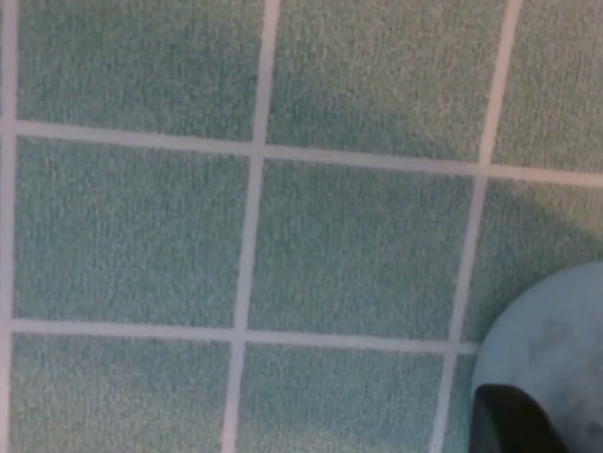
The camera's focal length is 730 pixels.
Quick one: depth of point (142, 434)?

About 15.7 cm from the camera.

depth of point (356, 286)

15.7 cm or so.

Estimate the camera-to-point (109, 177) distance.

Around 14.5 cm.

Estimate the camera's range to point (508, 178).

15.7 cm or so.

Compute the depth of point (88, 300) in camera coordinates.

It's 15.0 cm away.

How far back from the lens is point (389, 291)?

Roughly 15.8 cm from the viewpoint.

